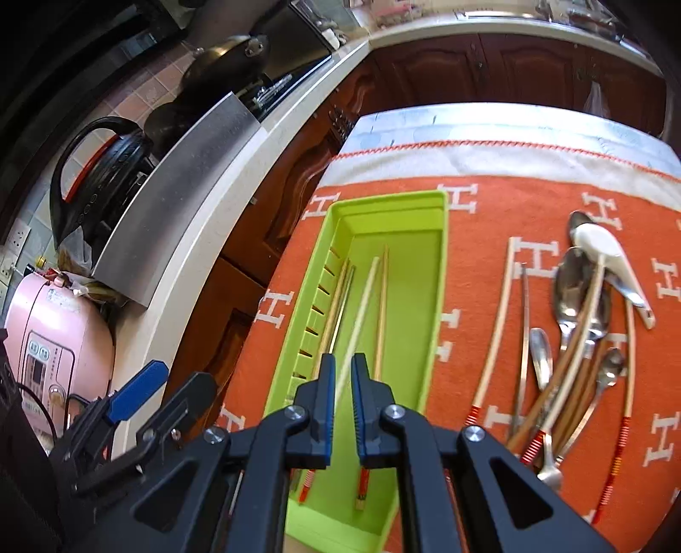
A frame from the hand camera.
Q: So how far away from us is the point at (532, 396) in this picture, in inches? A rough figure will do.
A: The point at (532, 396) sits 6in from the camera.
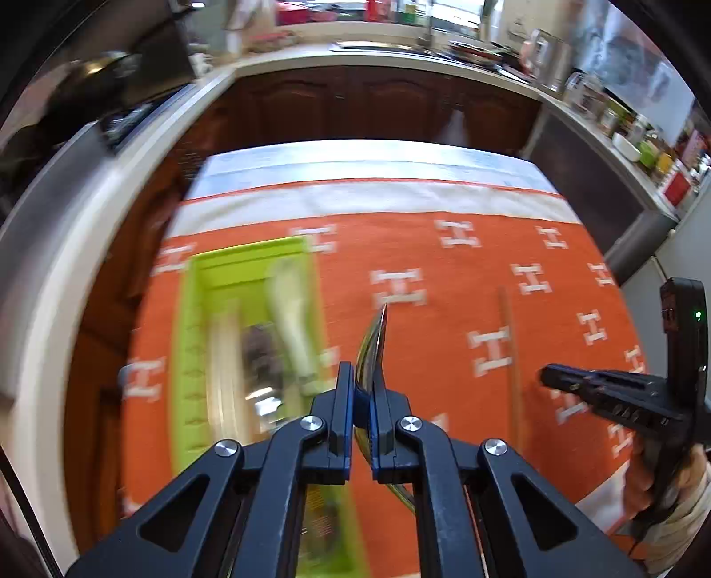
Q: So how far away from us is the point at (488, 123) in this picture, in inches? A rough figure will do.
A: The point at (488, 123) sits 31in from the camera.
